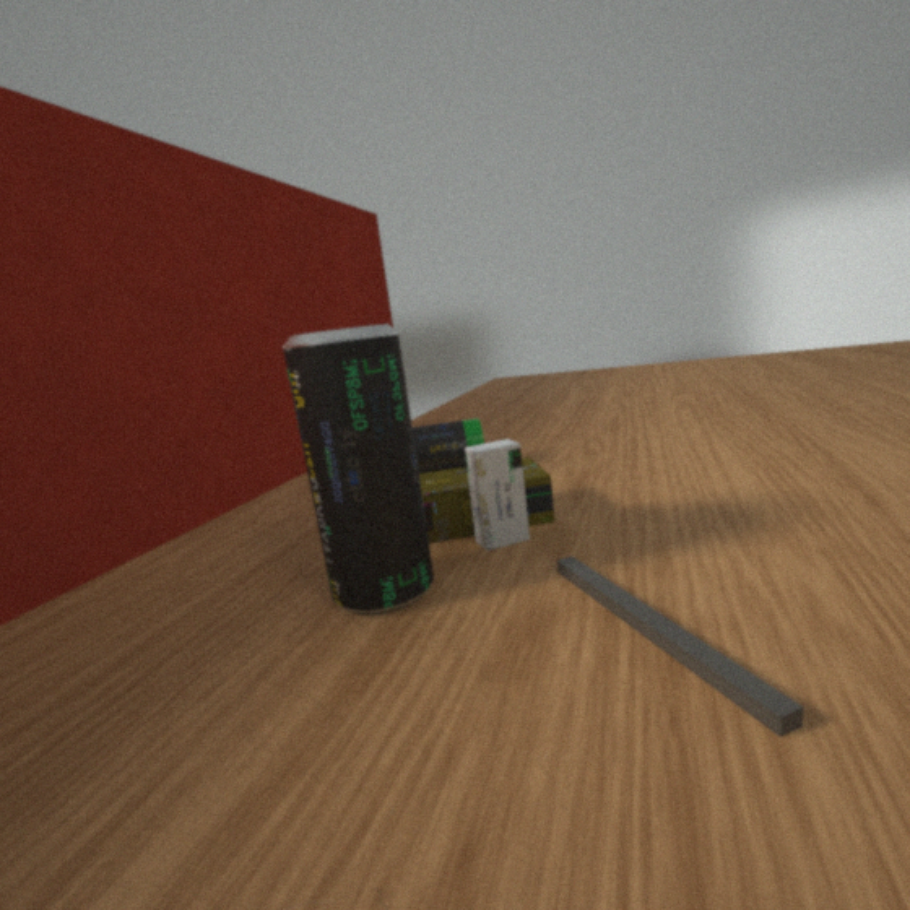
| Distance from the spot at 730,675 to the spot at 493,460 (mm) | 159 millimeters |
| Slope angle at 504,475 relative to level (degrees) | 90 deg |
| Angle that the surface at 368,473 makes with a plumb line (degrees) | 0 deg |
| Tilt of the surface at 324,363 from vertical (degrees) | 0 deg |
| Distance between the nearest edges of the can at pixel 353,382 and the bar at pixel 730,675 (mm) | 64 millimeters |
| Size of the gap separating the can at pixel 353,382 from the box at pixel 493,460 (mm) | 39 millimeters |
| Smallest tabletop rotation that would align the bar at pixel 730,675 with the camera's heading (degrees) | 18 deg |
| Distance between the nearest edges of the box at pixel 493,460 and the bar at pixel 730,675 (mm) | 46 millimeters |
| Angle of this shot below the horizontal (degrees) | 13 deg |
